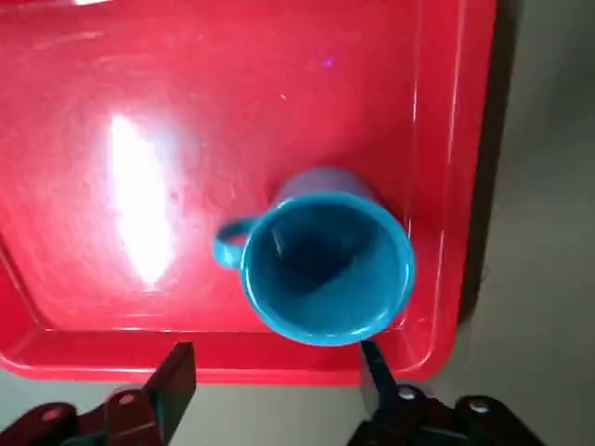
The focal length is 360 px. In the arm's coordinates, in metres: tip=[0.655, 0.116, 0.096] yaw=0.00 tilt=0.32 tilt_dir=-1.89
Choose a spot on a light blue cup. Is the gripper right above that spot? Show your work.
Light blue cup: at (325, 262)
Spot straight below the gripper: (291, 293)
Gap right in the image ≈ 0.018 m
Gap up in the image ≈ -0.002 m
Image right, in the arm's axes = (cos(yaw), sin(yaw)) = (cos(0.00), sin(0.00)) = (1.000, 0.000)
Image up, in the arm's axes = (-sin(yaw), cos(yaw)) = (0.000, 1.000)
Move = gap right × image right + gap up × image up = 0.018 × (1.000, 0.000) + (-0.002) × (0.000, 1.000) = (0.018, -0.002) m
Goal = tip + move = (0.655, 0.116) + (0.018, -0.002) = (0.673, 0.114) m
Distance to move = √(0.018² + (-0.002)²) = 0.018 m
Lined up (within 0.02 m)? 0.018 < 0.02, so yes
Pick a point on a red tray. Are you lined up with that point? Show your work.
Red tray: at (158, 120)
Spot straight below the gripper: (291, 293)
Gap right in the image ≈ -0.079 m
Gap up in the image ≈ 0.085 m
Image right, in the arm's axes = (cos(yaw), sin(yaw)) = (cos(0.00), sin(0.00)) = (1.000, 0.000)
Image up, in the arm's axes = (-sin(yaw), cos(yaw)) = (0.000, 1.000)
Move = gap right × image right + gap up × image up = -0.079 × (1.000, 0.000) + 0.085 × (0.000, 1.000) = (-0.079, 0.085) m
Goal = tip + move = (0.655, 0.116) + (-0.079, 0.085) = (0.576, 0.201) m
Distance to move = √((-0.079)² + 0.085²) = 0.116 m
Lined up (within 0.02 m)? 0.116 ≥ 0.02, so no
